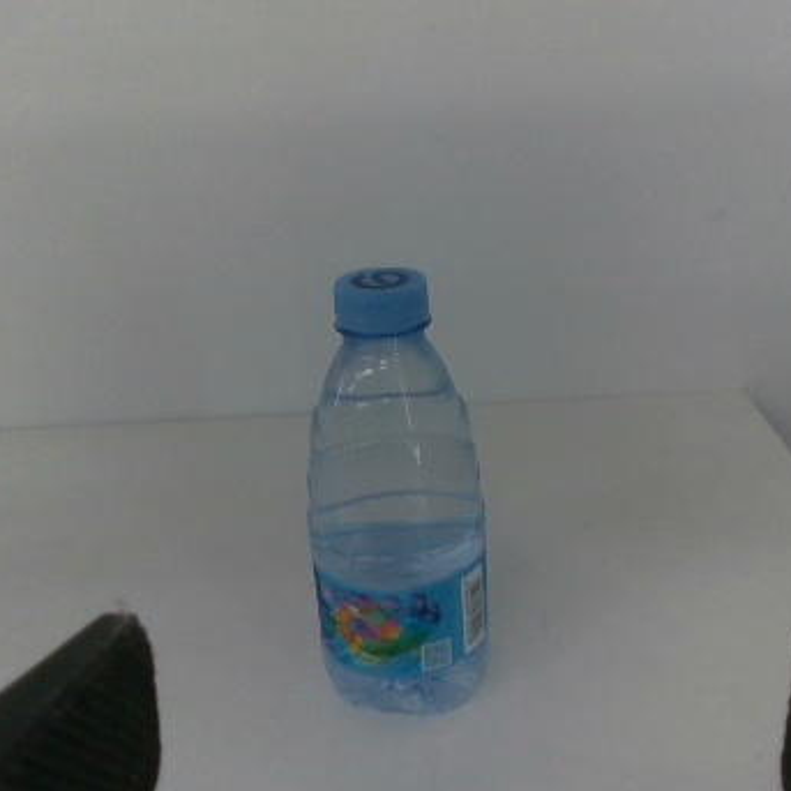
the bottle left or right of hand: Left.
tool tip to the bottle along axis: 0.23 metres.
